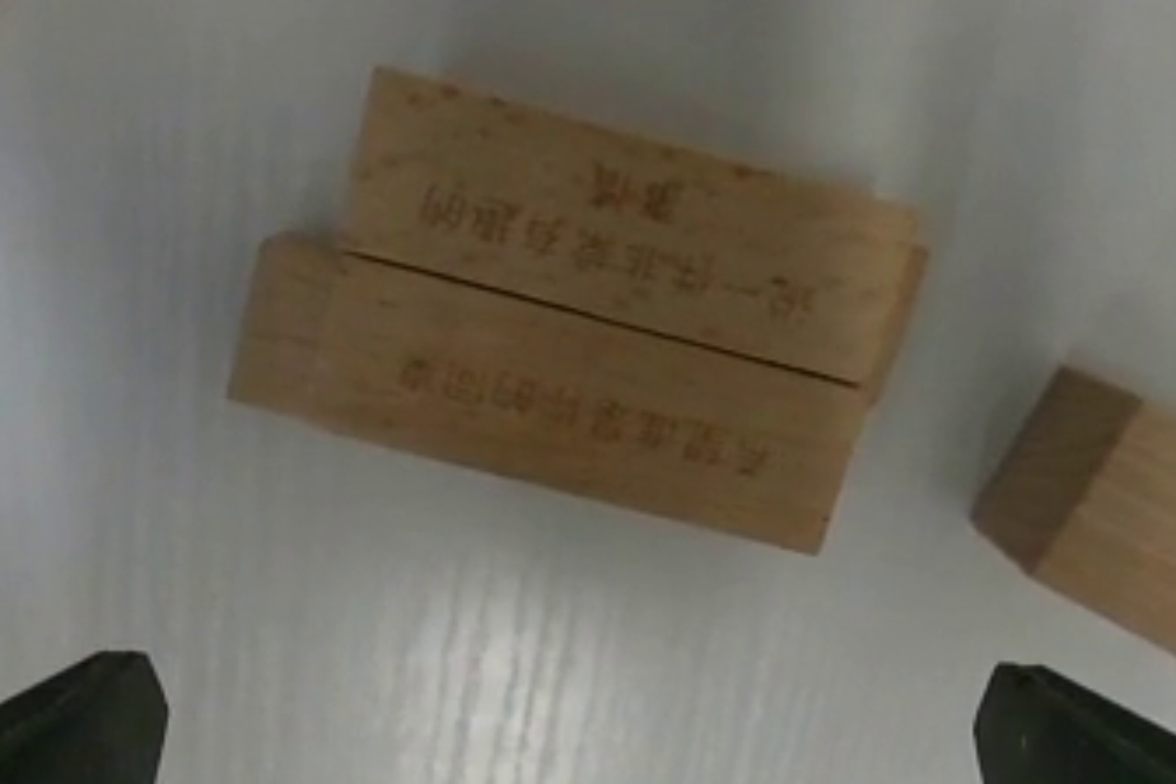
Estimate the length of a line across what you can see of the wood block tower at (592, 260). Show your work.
Actual size ≈ 4.8 cm
Edges: (534, 482), (626, 134)
Size in pixels = sqrt((626 - 534)^2 + (482 - 134)^2) = 360 px
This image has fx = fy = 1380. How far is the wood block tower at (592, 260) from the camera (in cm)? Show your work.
Depth = focal length * actual size / size in pixels = 1380 * 4.8 / 360 = 18.4 cm
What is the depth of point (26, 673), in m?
0.226
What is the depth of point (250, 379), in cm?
20.1
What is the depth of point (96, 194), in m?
0.208
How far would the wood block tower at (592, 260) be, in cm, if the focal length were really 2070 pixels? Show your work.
Depth = focal length * actual size / size in pixels = 2070 * 4.8 / 360 = 27.6 cm
